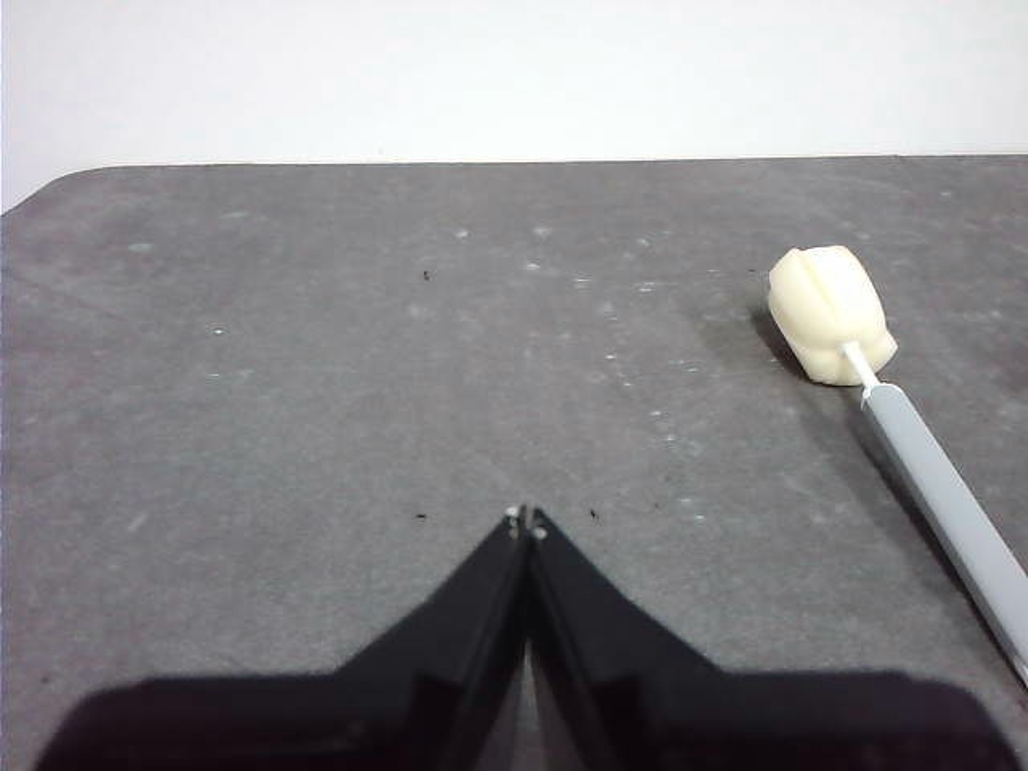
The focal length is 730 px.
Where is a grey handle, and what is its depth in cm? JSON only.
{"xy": [990, 571], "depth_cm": 26.7}
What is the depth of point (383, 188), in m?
0.676
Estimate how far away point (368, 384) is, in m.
0.392
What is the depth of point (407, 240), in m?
0.571
